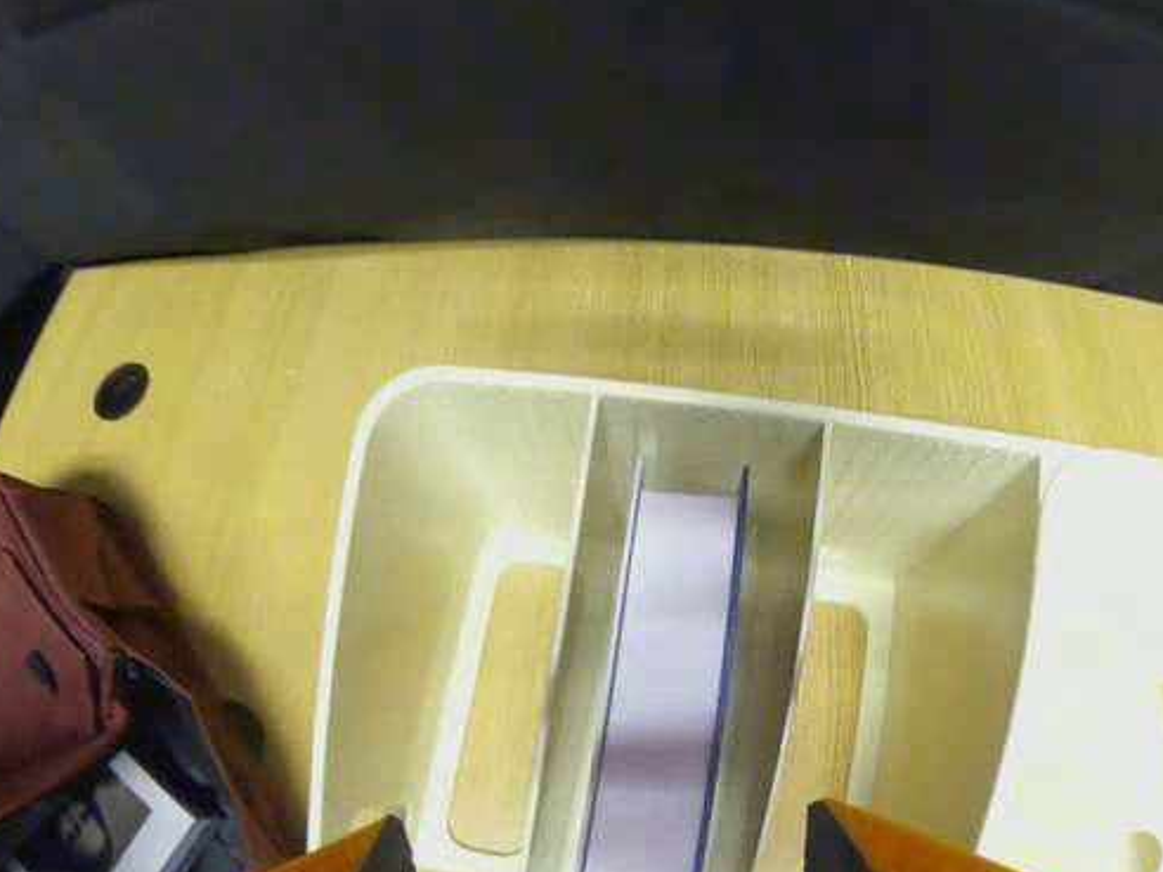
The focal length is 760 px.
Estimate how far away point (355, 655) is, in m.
0.293
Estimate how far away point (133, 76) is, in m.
0.271
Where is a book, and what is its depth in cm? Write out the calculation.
Position in the image: (663, 740)
Endpoints: (602, 728), (721, 746)
Apparent span = √((721 − 602)² + (746 − 728)²) = 120 px
True span ≈ 2.9 cm
Depth = focal length × true span ÷ apparent span = 760 × 2.9 ÷ 120 = 18.4 cm
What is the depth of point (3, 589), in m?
0.353
